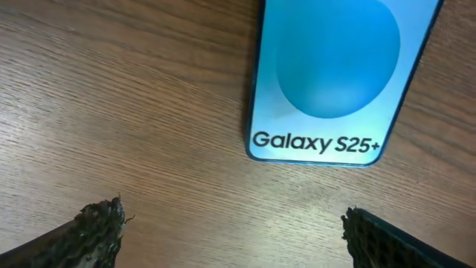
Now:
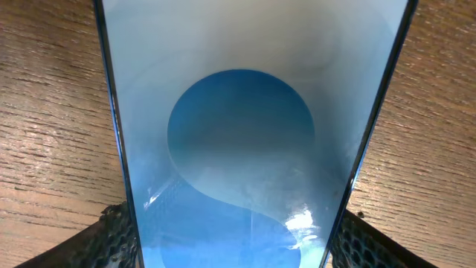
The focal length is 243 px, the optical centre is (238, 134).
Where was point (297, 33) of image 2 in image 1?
out of view
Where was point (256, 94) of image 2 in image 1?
out of view
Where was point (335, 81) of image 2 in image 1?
out of view
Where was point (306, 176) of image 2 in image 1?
out of view
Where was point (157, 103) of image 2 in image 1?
out of view
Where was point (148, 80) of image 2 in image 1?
out of view
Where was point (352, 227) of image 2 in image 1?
on the gripper
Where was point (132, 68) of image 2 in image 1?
out of view
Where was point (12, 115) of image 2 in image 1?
out of view
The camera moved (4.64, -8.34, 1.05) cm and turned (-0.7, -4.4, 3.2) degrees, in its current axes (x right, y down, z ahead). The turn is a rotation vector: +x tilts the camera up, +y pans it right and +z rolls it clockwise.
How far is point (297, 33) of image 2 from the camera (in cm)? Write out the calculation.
In image 1: out of view, so can't triangulate
Depth ≈ 6.0 cm
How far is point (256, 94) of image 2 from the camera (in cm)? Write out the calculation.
In image 1: out of view, so can't triangulate
Depth ≈ 6.6 cm
